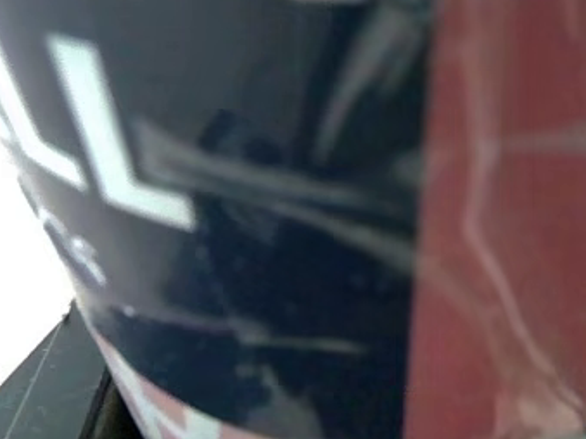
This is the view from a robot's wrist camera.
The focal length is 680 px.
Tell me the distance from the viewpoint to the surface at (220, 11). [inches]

1.3 in.

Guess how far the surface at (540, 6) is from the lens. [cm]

3.2 cm.

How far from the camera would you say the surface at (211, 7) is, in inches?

1.3 in.

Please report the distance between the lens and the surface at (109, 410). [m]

0.066 m.

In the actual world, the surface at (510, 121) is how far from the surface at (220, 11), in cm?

1.6 cm.

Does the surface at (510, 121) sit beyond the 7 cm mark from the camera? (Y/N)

N.

